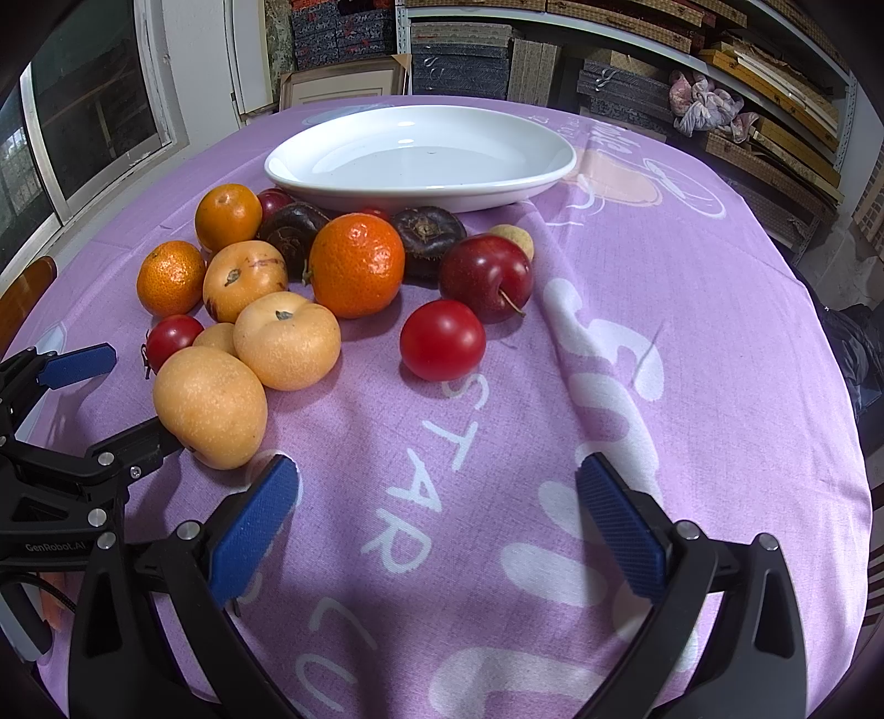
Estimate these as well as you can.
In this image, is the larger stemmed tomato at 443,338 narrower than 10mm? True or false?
False.

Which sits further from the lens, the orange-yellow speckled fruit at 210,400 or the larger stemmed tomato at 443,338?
The larger stemmed tomato.

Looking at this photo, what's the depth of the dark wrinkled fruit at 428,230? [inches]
6.4in.

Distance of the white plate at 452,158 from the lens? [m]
0.265m.

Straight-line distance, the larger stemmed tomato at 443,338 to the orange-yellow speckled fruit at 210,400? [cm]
8.3cm.

